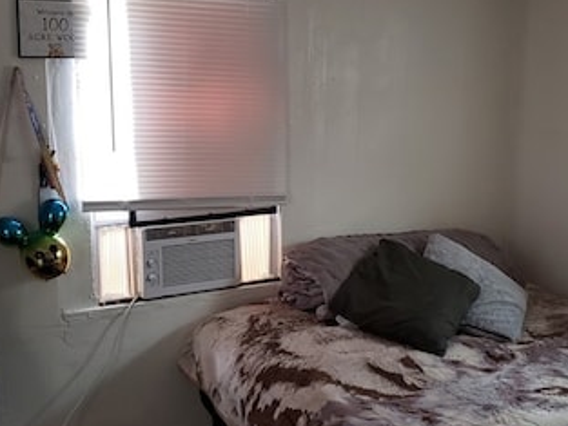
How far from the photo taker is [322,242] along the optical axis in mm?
3345

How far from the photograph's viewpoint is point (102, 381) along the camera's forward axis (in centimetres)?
312

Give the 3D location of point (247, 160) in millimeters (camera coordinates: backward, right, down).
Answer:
(-3215, -144, -211)

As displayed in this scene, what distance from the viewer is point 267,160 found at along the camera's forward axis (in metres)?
3.26

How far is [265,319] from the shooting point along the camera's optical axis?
3.08m

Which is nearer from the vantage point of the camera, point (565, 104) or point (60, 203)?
point (60, 203)

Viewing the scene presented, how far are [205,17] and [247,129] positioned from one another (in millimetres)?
464

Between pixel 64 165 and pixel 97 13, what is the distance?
56cm

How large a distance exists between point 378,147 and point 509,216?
87cm

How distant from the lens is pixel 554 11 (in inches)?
142

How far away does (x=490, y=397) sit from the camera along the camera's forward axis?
2.52 meters

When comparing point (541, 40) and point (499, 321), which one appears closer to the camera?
point (499, 321)

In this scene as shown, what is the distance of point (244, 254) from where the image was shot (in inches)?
131

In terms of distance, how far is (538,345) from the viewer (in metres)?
2.99

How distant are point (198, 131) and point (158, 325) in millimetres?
777

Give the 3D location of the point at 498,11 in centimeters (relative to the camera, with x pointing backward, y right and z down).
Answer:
(-373, 100, -94)

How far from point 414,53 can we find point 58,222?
5.65 ft

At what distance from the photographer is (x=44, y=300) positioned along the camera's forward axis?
295 centimetres

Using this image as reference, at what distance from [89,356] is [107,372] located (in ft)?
0.34

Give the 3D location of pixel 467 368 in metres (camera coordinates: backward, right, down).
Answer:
(-2.76, 0.63, 0.54)

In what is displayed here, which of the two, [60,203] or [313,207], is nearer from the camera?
[60,203]
